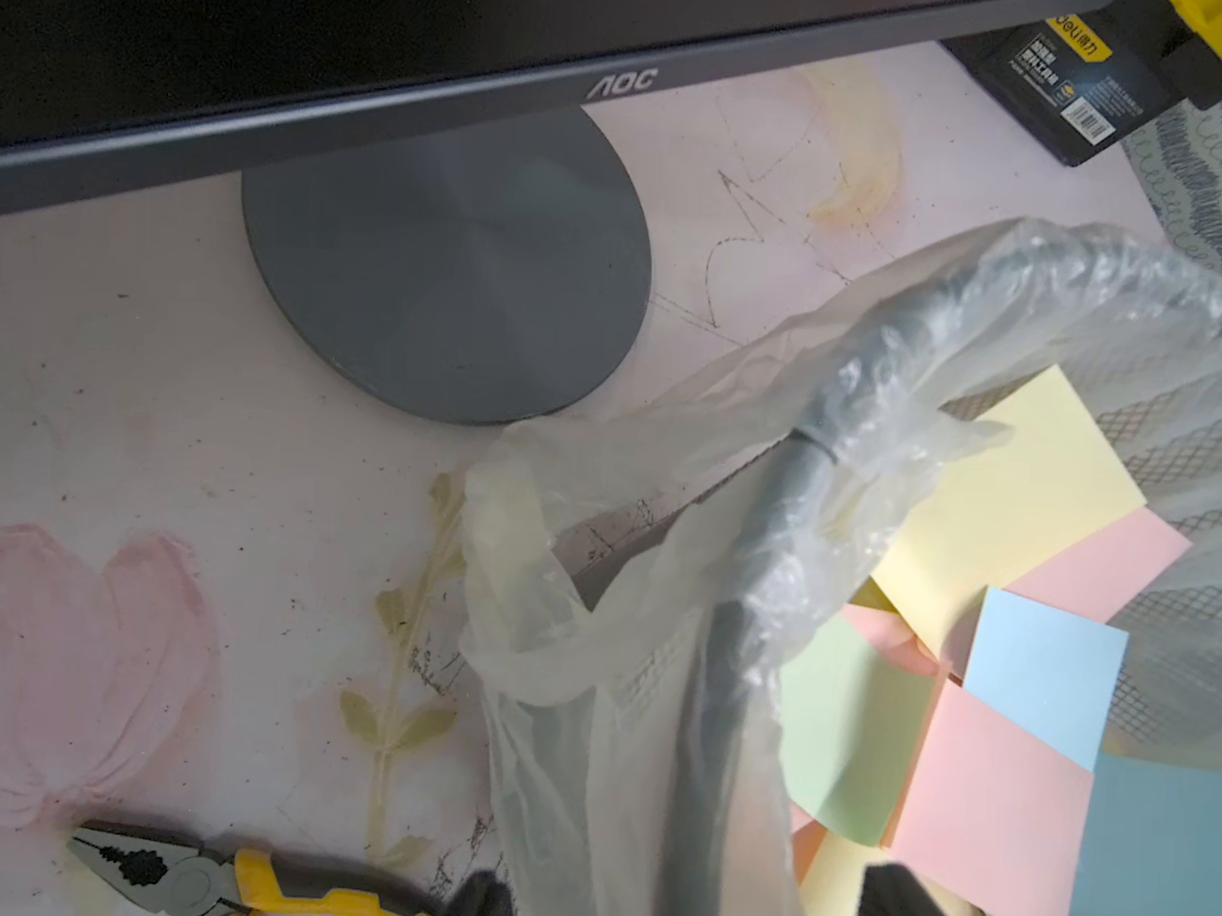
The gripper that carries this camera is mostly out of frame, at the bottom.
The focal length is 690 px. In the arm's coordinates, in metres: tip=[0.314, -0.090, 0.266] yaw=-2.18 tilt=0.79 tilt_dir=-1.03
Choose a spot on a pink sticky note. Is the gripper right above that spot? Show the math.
Pink sticky note: pixel (997, 796)
Spot straight below the gripper: (687, 908)
Offset right in the image ≈ 0.120 m
Offset up in the image ≈ 0.001 m
Image right, in the arm's axes = (cos(yaw), sin(yaw)) = (cos(-2.18), sin(-2.18)) = (-0.572, -0.820)
Image up, in the arm's axes = (-sin(yaw), cos(yaw)) = (0.820, -0.572)
Move = offset right × image right + offset up × image up = 0.120 × (-0.572, -0.820) + 0.001 × (0.820, -0.572) = (-0.068, -0.099) m
Goal = tip + move = (0.314, -0.090) + (-0.068, -0.099) = (0.246, -0.189) m
Distance to move = √((-0.068)² + (-0.099)²) = 0.120 m
Lined up (within 0.02 m)? 0.120 ≥ 0.02, so no
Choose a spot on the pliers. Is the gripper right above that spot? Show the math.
Pliers: pixel (173, 876)
Spot straight below the gripper: (687, 908)
Offset right in the image ≈ -0.110 m
Offset up in the image ≈ -0.034 m, after correcting for the viewing angle (in raw pixels, the point is above the landing spot)
Image right, in the arm's axes = (cos(yaw), sin(yaw)) = (cos(-2.18), sin(-2.18)) = (-0.572, -0.820)
Image up, in the arm's axes = (-sin(yaw), cos(yaw)) = (0.820, -0.572)
Move = offset right × image right + offset up × image up = -0.110 × (-0.572, -0.820) + (-0.034) × (0.820, -0.572) = (0.035, 0.110) m
Goal = tip + move = (0.314, -0.090) + (0.035, 0.110) = (0.349, 0.020) m
Distance to move = √(0.035² + 0.110²) = 0.115 m
Lined up (within 0.02 m)? 0.115 ≥ 0.02, so no
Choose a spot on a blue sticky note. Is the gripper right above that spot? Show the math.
Blue sticky note: pixel (1044, 664)
Spot straight below the gripper: (687, 908)
Offset right in the image ≈ 0.138 m
Offset up in the image ≈ 0.035 m
Image right, in the arm's axes = (cos(yaw), sin(yaw)) = (cos(-2.18), sin(-2.18)) = (-0.572, -0.820)
Image up, in the arm's axes = (-sin(yaw), cos(yaw)) = (0.820, -0.572)
Move = offset right × image right + offset up × image up = 0.138 × (-0.572, -0.820) + 0.035 × (0.820, -0.572) = (-0.050, -0.133) m
Goal = tip + move = (0.314, -0.090) + (-0.050, -0.133) = (0.264, -0.223) m
Distance to move = √((-0.050)² + (-0.133)²) = 0.142 m
Lined up (within 0.02 m)? 0.142 ≥ 0.02, so no
